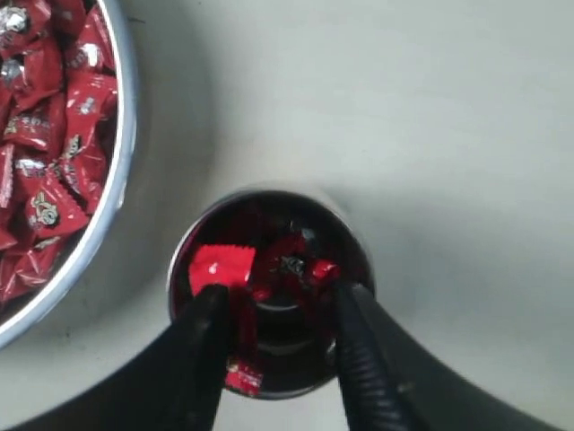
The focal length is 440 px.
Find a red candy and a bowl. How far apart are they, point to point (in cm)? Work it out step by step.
Red candy: pixel (55, 215), depth ~ 19.6 cm
Bowl: pixel (27, 312), depth ~ 18.1 cm
Gap in the image plane ~ 3.9 cm
Depth gap = 19.6 - 18.1 = 1.5 cm
Total distance = sqrt(gap in the image plane**2 + depth gap**2) = sqrt(3.9**2 + 1.5**2) = 4.2 cm
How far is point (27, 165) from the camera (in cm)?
20.0
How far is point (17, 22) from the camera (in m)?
0.198
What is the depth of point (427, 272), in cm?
21.3
